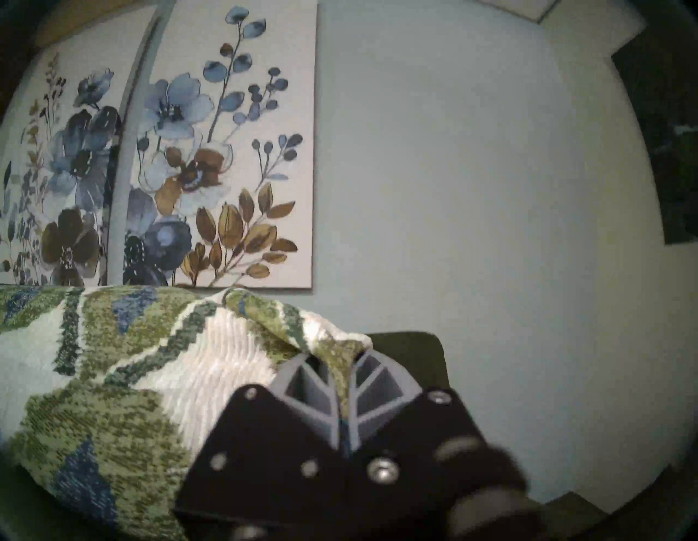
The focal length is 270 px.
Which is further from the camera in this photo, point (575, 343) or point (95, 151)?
point (575, 343)

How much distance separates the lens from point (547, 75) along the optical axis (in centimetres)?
102.3

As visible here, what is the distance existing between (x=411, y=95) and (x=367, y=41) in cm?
29.2

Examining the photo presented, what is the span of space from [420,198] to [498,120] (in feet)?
1.650

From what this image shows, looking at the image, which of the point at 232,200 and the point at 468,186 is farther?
the point at 468,186

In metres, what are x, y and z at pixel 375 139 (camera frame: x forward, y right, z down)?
(0.901, 0.106, -0.450)

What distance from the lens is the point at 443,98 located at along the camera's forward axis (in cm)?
94.1

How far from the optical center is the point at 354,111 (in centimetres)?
89.8

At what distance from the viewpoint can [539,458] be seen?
0.898 m

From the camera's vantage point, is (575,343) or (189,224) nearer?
(189,224)

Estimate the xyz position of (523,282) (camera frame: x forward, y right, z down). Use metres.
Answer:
(0.933, 0.668, 0.053)

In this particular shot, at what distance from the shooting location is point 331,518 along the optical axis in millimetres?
40

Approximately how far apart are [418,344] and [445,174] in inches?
25.70

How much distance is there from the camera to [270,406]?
71 millimetres

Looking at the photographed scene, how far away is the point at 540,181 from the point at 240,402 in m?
1.277

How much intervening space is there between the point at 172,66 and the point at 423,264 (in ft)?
3.837

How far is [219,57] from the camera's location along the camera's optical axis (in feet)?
2.729

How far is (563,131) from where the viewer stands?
1004 mm

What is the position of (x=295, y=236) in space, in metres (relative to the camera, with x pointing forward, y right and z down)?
(0.834, -0.156, -0.101)

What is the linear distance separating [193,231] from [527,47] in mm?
1700

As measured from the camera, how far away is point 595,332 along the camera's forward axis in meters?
0.962
